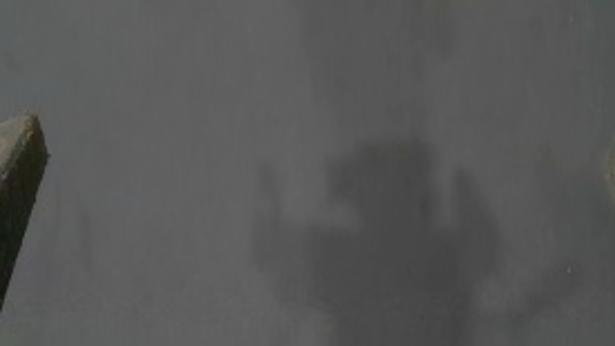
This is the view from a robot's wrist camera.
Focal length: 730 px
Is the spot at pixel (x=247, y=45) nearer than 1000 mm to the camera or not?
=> yes
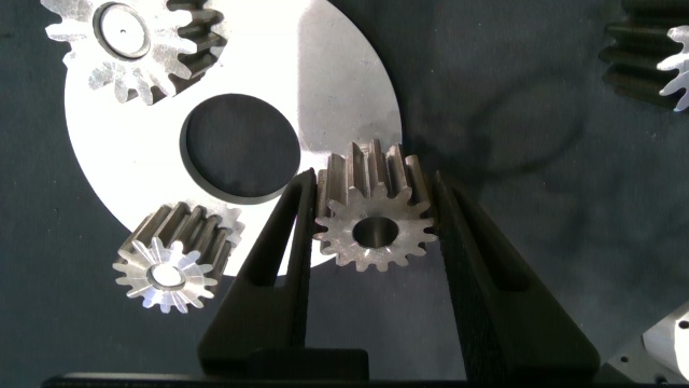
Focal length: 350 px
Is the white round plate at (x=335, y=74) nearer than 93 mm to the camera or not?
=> no
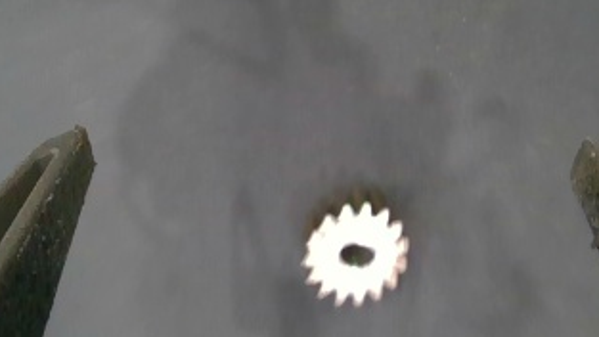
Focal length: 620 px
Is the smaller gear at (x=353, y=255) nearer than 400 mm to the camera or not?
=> yes
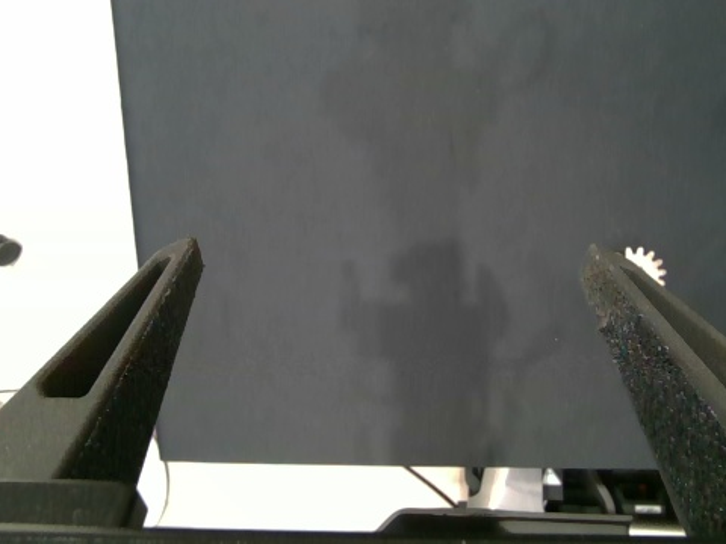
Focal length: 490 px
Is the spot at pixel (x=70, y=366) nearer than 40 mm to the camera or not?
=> no
